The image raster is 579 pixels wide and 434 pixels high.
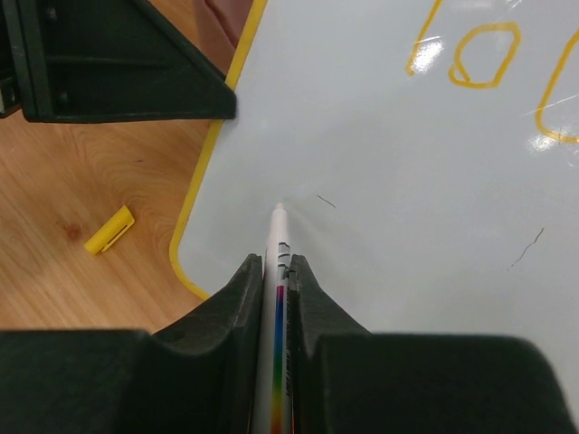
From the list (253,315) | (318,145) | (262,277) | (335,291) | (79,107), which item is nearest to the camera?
(253,315)

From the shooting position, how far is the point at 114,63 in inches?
6.19

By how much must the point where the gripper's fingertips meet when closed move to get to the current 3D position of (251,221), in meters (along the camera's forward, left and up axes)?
(0.068, 0.017, 0.016)

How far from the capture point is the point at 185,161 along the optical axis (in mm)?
326

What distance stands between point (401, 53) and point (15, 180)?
0.31m

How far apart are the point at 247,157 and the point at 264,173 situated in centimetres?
1.2

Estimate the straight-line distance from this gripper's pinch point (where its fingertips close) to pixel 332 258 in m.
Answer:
0.06

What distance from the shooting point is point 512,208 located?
0.537ft

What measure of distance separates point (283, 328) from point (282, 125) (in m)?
0.11

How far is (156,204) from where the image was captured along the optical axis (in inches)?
12.20

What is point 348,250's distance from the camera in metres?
0.20

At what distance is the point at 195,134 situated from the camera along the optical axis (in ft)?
1.10

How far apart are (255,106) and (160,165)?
162mm

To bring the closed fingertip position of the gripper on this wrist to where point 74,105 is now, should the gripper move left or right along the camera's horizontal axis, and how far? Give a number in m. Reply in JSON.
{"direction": "left", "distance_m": 0.083}

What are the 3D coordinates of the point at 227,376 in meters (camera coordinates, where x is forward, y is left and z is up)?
(0.065, 0.010, -0.027)

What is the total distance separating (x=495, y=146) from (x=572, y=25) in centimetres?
4.7

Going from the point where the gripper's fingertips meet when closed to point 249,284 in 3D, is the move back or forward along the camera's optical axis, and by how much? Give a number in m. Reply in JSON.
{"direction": "back", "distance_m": 0.039}

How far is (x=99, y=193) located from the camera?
31.0cm

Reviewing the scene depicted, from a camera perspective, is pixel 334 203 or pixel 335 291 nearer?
pixel 334 203

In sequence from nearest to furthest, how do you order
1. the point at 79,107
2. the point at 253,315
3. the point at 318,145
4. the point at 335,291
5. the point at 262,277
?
the point at 253,315 < the point at 262,277 < the point at 79,107 < the point at 318,145 < the point at 335,291

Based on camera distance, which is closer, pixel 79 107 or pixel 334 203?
pixel 79 107

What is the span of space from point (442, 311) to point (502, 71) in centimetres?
11.3

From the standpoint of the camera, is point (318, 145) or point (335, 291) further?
point (335, 291)

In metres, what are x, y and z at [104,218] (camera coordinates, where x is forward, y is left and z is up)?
(0.302, 0.143, -0.001)

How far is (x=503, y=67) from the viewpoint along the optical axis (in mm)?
145

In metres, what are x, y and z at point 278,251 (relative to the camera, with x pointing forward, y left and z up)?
(0.153, 0.004, -0.014)

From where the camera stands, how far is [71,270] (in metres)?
0.28
